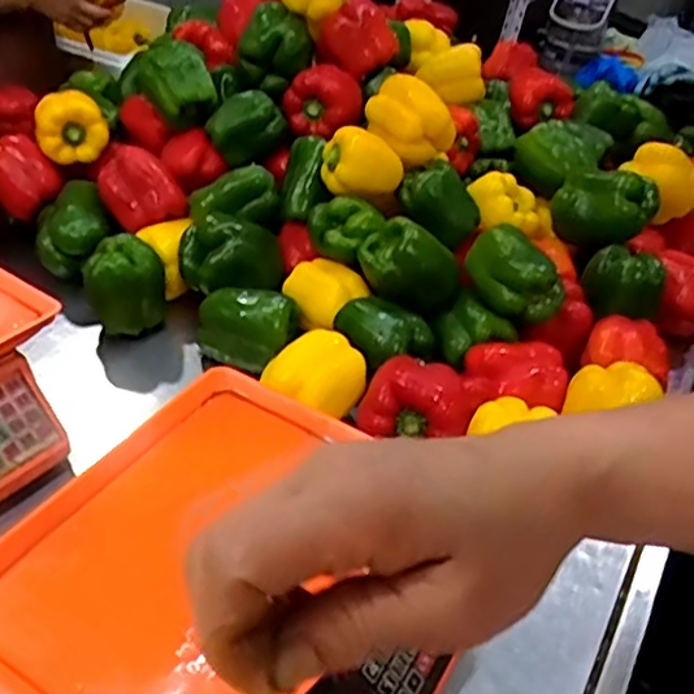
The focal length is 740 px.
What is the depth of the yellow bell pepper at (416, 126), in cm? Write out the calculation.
Endpoints: (379, 87), (446, 153)
Physical size ≈ 11.3 cm
Size in the image = √((446 - 379)² + (153 - 87)²) = 94 px
Depth = focal length · physical size / size in the image = 740 · 11.3 / 94 = 89.0 cm
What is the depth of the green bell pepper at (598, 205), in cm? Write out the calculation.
Endpoints: (549, 207), (658, 207)
Physical size ≈ 13.2 cm
Size in the image = 658 - 549 = 109 px
Depth = focal length · physical size / size in the image = 740 · 13.2 / 109 = 89.6 cm
